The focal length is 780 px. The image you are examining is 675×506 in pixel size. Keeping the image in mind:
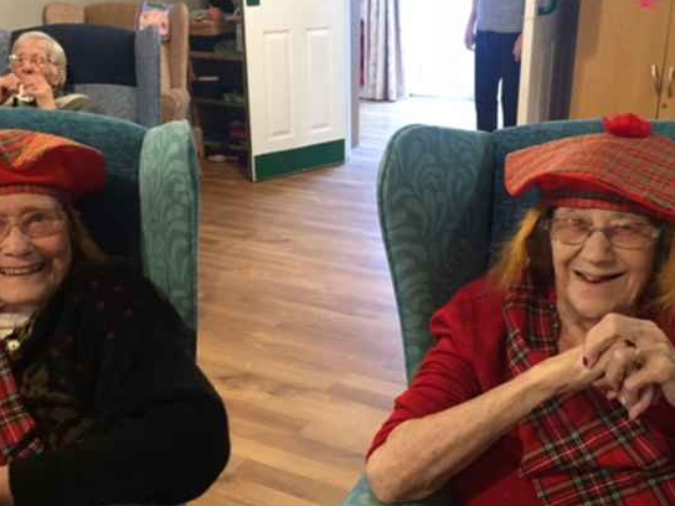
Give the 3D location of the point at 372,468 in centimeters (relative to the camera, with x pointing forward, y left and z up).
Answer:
(102, -5, -28)

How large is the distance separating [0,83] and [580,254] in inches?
89.2

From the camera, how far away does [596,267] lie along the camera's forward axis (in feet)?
3.45

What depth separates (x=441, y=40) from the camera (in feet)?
22.8

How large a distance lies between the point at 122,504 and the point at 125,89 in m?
2.12

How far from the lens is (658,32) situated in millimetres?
3241

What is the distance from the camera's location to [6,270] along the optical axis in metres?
1.17

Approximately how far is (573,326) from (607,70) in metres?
2.56

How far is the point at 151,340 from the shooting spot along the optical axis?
1.12 metres

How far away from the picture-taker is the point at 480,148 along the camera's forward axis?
4.17 feet

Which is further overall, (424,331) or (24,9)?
(24,9)

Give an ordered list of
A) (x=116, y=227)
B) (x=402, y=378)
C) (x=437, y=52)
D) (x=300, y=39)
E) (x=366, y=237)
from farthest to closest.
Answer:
(x=437, y=52) → (x=300, y=39) → (x=366, y=237) → (x=402, y=378) → (x=116, y=227)

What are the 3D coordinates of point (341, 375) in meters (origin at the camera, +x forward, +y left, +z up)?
(2.42, -0.01, -0.38)

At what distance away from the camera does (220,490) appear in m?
1.93

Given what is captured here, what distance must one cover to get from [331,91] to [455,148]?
361 centimetres

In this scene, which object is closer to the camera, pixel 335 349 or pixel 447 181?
pixel 447 181

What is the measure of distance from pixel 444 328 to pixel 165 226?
451 mm

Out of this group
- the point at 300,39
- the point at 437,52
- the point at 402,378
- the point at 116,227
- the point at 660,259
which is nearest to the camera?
the point at 660,259

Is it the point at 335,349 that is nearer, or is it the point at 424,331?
the point at 424,331

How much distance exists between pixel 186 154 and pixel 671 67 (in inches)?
106

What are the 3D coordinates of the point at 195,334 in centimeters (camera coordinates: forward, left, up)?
(125, 23, -13)

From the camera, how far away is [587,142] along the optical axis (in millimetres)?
1074

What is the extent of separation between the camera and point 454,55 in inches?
273
